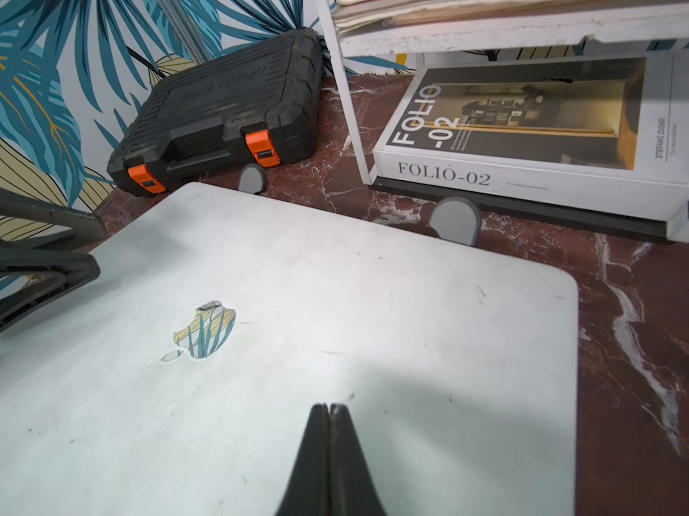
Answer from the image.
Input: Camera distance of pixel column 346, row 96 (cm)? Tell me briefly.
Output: Maybe 28 cm.
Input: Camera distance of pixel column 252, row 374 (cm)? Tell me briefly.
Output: Maybe 14 cm.
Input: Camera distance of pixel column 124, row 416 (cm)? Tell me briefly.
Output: Maybe 14 cm.
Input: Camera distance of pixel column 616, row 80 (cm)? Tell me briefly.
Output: Maybe 31 cm.
